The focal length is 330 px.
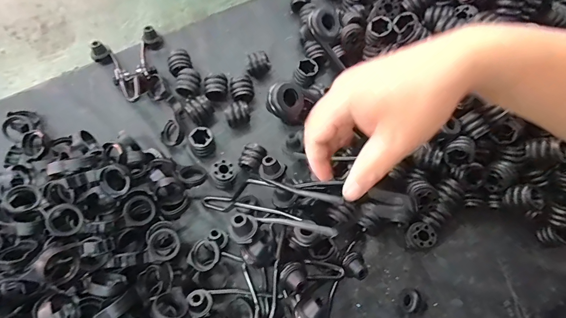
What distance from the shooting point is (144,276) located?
1.405 feet

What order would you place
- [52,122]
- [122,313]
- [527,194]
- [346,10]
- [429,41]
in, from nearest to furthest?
[429,41]
[122,313]
[527,194]
[52,122]
[346,10]

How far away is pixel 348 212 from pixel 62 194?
1.303ft

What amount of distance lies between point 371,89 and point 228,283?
34.7cm

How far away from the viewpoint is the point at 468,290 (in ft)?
1.566

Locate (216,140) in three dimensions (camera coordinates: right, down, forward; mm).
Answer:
(-108, -30, 545)

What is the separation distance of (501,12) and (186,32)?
501mm

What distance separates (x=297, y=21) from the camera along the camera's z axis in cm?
61.2

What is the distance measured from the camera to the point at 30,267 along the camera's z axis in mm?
373

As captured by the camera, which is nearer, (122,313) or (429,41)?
(429,41)

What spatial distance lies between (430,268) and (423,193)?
118mm

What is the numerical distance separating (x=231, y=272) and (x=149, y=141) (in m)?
0.243

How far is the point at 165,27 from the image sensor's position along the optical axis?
2.060 ft

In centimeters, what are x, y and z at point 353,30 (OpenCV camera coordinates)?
(11.3, -20.6, 53.4)

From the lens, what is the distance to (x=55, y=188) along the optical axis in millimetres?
459

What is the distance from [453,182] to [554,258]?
199 mm

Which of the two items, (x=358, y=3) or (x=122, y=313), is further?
(x=358, y=3)

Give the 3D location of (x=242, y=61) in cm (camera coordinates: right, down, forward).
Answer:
(-7.2, -17.3, 59.5)

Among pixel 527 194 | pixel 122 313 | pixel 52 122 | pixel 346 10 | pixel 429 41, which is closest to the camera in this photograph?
pixel 429 41

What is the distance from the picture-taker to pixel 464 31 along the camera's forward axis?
0.243 metres

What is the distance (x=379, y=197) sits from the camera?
48.5cm

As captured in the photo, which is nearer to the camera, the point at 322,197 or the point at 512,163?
the point at 322,197

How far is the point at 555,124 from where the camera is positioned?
10.44 inches
